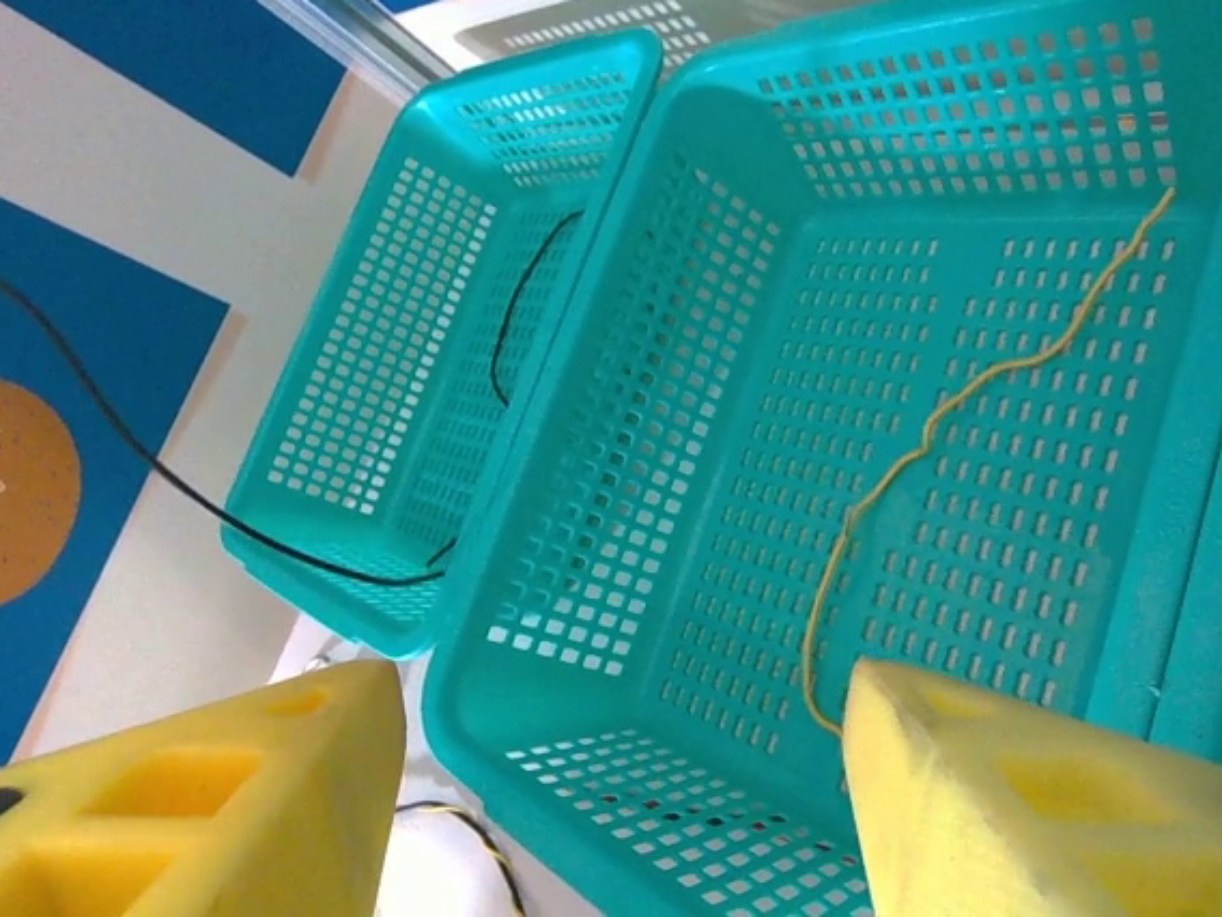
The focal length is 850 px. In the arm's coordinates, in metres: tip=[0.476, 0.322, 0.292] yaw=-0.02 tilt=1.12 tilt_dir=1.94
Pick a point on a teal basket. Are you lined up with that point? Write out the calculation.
Teal basket: at (872, 201)
Spot straight below the gripper: (1126, 823)
Gap right in the picture ~ -0.038 m
Gap up in the picture ~ 0.282 m
Picture right, in the arm's axes = (cos(yaw), sin(yaw)) = (cos(-0.02), sin(-0.02)) = (1.000, -0.020)
Picture up, in the arm's axes = (-sin(yaw), cos(yaw)) = (0.020, 1.000)
Move = gap right * picture right + gap up * picture up = -0.038 * (1.000, -0.020) + 0.282 * (0.020, 1.000) = (-0.032, 0.283) m
Target = tip + move = (0.476, 0.322) + (-0.032, 0.283) = (0.444, 0.605) m
Length of the move = sqrt((-0.032)**2 + 0.283**2) = 0.285 m
Lined up (within 0.02 m)? 0.285 >= 0.02, so no
